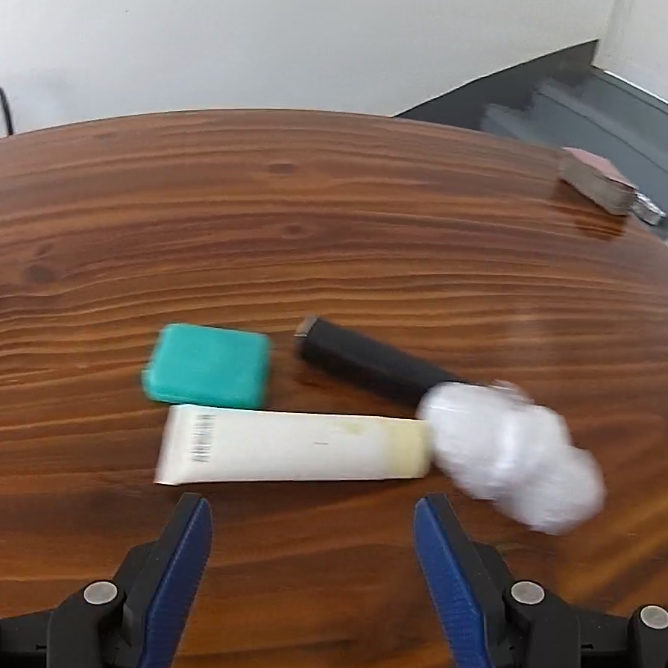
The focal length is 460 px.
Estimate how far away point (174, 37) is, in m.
1.215
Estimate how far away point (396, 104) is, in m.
1.524
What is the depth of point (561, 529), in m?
0.160
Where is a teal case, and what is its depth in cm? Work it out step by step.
Location: (198, 364)
Opposite edges: (150, 361), (267, 370)
Size in the image = √((267 − 150)² + (370 − 361)²) = 117 px
True size ≈ 5.2 cm
Distance = focal length × true size ÷ size in the image = 460 × 5.2 ÷ 117 = 20.4 cm
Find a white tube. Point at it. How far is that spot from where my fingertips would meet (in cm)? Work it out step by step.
Where the fingertips would meet: pixel (308, 508), depth ≈ 13.1 cm
White tube: pixel (206, 441), depth ≈ 16.7 cm
Forward = object depth − fingertip depth = 16.7 − 13.1 = 3.6 cm
Right of the fingertips ≈ -3.8 cm
Down from the fingertips ≈ -1.5 cm
Distance = √(forward² + right² + down²) = √(3.6² + (-3.8)² + (-1.5)²) = 5.4 cm
